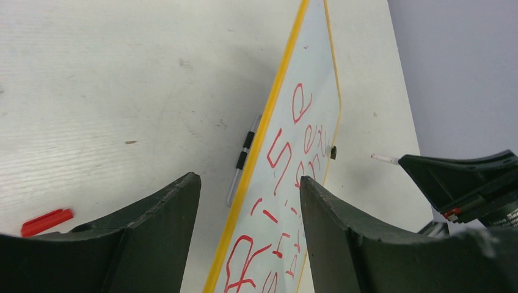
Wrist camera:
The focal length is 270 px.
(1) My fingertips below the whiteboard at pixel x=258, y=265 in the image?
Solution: No.
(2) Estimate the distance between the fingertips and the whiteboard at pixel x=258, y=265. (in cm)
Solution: 12.7 centimetres, roughly.
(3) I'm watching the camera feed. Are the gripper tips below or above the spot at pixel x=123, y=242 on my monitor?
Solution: In the shot, the gripper tips are above the spot at pixel x=123, y=242.
